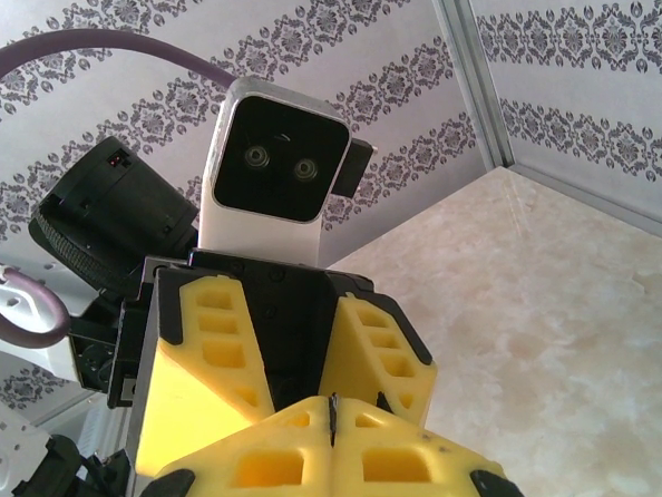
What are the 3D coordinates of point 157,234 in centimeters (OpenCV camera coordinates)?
(-8.8, -0.7, 22.3)

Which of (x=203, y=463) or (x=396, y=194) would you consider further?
(x=396, y=194)

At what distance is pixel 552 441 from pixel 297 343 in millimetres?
310

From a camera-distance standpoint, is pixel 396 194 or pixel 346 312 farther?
pixel 396 194

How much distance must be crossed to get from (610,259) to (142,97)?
0.651m

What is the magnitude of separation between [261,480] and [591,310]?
18.82 inches

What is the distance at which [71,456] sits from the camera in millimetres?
504

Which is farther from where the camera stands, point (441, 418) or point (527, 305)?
point (527, 305)

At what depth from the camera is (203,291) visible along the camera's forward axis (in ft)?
0.435

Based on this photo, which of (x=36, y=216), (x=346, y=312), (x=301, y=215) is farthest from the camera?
(x=36, y=216)

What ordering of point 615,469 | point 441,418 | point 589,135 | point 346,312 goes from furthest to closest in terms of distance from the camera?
point 589,135 > point 441,418 > point 615,469 > point 346,312

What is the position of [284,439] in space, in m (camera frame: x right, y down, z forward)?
(-0.008, 0.032, 0.072)

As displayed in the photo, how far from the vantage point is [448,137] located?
30.55 inches

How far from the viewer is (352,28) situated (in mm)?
664

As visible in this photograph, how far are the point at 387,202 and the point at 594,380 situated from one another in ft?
1.559

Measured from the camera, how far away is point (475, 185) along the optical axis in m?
0.752

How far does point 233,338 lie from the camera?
0.384 feet

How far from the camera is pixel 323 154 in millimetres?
164

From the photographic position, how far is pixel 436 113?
0.752m

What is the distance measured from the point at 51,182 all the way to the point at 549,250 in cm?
71.0

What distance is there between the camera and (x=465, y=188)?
75.8cm

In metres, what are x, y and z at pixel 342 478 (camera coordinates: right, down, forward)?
(0.002, 0.032, 0.061)

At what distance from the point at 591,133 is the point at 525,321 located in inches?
10.71
